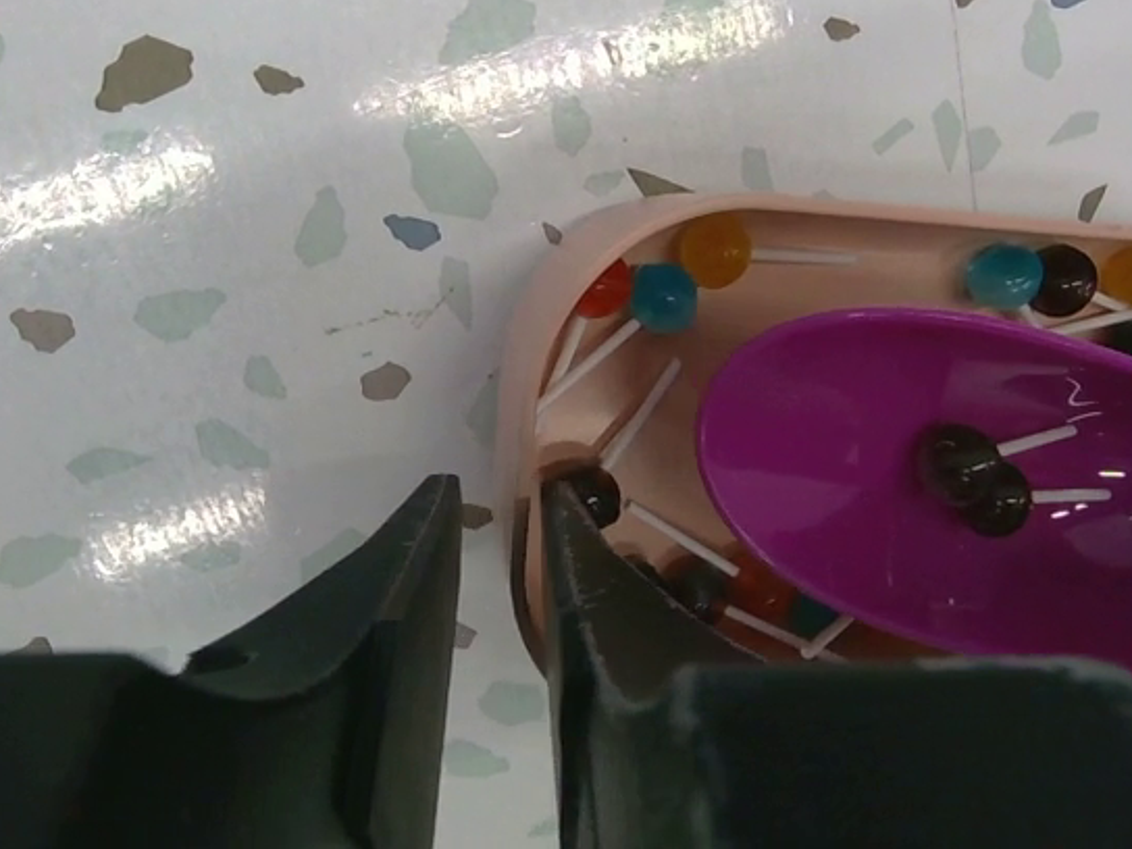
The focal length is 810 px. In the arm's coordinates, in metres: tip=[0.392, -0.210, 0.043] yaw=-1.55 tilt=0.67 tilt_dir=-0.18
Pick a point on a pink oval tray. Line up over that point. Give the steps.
Pink oval tray: pixel (527, 333)
Where the gripper would land: (485, 455)
Offset right in the image ~ 0.007 m
Offset up in the image ~ 0.028 m
Image right, in the arm's axes = (cos(yaw), sin(yaw)) = (cos(-1.55), sin(-1.55)) = (0.021, -1.000)
Image up, in the arm's axes = (-sin(yaw), cos(yaw)) = (1.000, 0.021)
Move = offset right * image right + offset up * image up = 0.007 * (0.021, -1.000) + 0.028 * (1.000, 0.021) = (0.028, -0.006) m
Target = tip + move = (0.392, -0.210) + (0.028, -0.006) = (0.420, -0.216) m
Distance to move = sqrt(0.028**2 + (-0.006)**2) = 0.029 m
Lined up before moving (within 0.02 m)? 0.029 >= 0.02, so no
